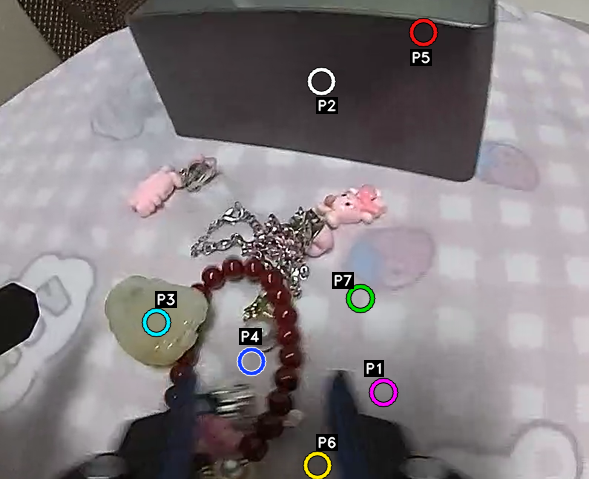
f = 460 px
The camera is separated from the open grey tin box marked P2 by 16.0 cm.
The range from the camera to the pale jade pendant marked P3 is 15.3 cm.
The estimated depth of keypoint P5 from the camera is 12.9 cm.
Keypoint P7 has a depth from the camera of 15.1 cm.
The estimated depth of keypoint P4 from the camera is 14.3 cm.
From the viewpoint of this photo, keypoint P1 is 13.1 cm away.
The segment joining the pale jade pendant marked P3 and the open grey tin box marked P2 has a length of 10.4 cm.
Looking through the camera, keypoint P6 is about 12.1 cm away.
